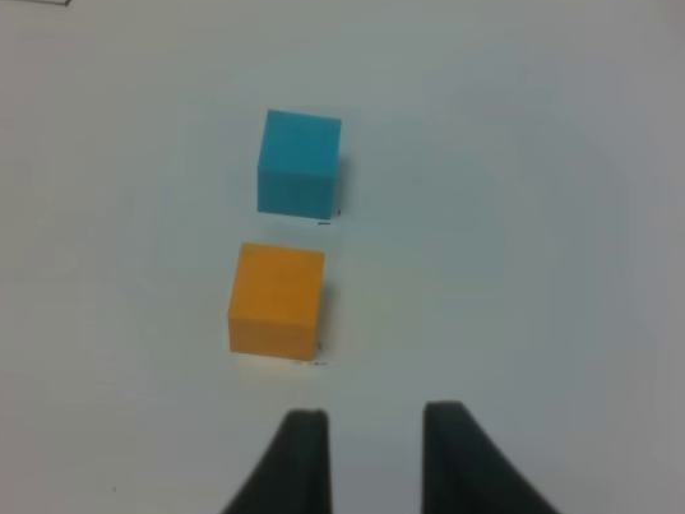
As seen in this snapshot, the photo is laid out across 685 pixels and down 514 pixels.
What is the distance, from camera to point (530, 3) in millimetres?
539

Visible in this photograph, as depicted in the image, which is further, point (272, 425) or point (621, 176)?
point (621, 176)

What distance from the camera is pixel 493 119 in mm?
474

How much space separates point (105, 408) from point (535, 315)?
21.6 centimetres

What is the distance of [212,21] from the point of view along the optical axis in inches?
19.98

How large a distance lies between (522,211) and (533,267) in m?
0.038

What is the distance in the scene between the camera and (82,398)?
0.357 m

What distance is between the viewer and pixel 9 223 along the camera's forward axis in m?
0.408

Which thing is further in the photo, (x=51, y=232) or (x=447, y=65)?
(x=447, y=65)

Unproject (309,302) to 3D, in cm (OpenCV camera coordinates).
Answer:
(-1.5, 2.1, 35.1)

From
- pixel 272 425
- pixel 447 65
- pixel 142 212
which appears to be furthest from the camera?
pixel 447 65

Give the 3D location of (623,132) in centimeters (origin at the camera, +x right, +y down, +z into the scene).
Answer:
(17.2, -7.7, 47.4)

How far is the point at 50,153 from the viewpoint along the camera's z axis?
436 mm

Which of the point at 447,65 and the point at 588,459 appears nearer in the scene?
the point at 588,459

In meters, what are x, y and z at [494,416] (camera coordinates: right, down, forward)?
(0.072, 0.075, 0.365)

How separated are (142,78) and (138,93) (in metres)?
0.013

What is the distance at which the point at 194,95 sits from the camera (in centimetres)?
47.0

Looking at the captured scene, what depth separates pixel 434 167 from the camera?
0.450m

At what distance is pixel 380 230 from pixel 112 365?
0.156 metres

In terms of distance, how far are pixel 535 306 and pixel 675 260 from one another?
0.087m

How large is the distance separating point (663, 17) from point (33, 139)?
0.422 metres

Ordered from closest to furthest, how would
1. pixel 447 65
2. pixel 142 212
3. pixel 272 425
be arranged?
pixel 272 425
pixel 142 212
pixel 447 65

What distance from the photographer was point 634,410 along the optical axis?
14.63 inches
